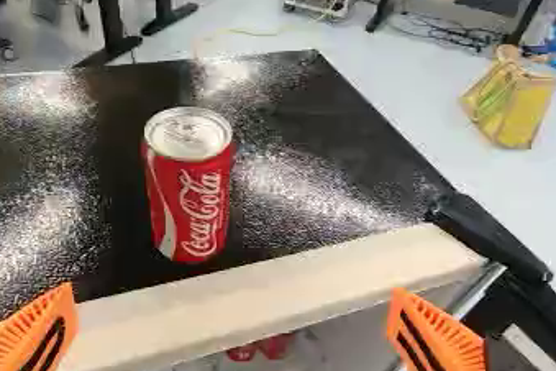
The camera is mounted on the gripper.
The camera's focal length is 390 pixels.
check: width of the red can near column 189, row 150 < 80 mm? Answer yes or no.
yes
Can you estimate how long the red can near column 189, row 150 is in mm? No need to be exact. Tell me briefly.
Around 112 mm long.
